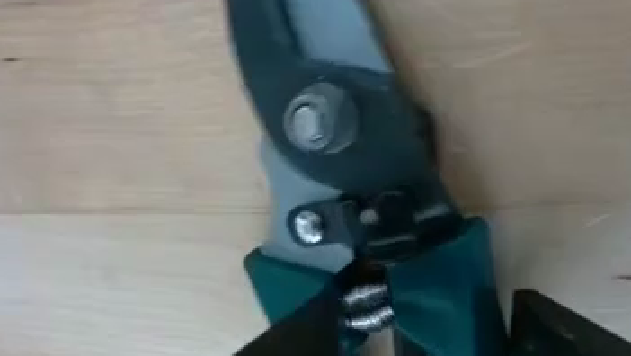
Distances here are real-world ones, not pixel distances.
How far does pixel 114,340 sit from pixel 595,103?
~5.2 in
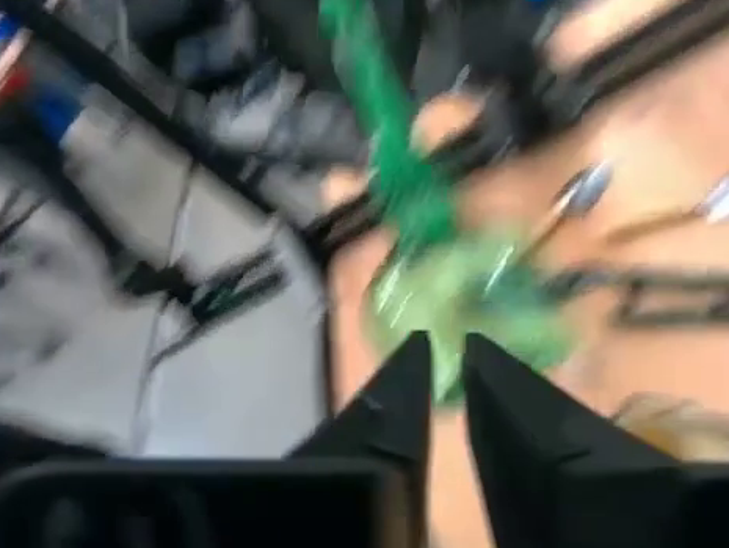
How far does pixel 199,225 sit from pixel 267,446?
~63.1 in
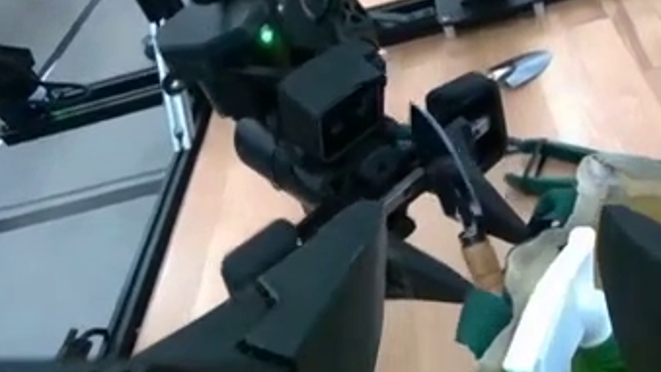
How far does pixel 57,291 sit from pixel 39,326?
~4.7 in
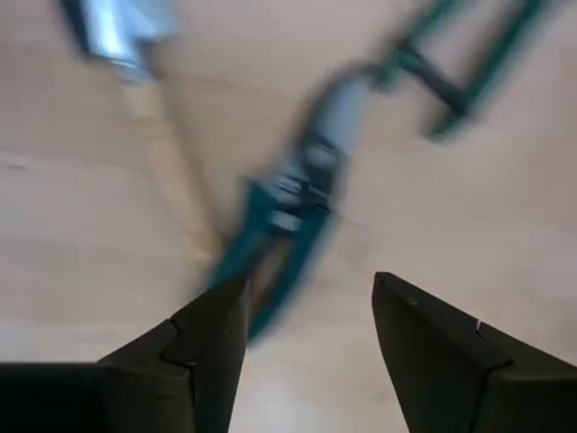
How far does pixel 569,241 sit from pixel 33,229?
~12.2 in
